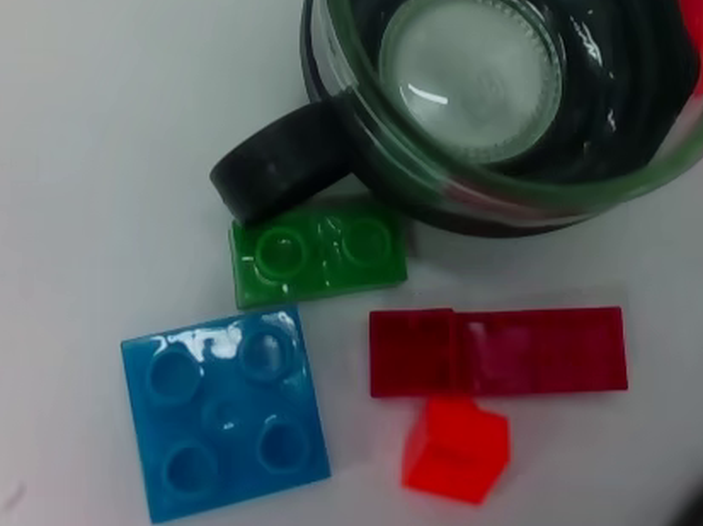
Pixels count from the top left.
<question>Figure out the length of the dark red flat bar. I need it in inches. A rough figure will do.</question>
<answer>2 inches</answer>
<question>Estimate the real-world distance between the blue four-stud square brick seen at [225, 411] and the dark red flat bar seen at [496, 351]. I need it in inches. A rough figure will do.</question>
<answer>2 inches</answer>
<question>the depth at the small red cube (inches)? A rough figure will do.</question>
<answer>7 inches</answer>
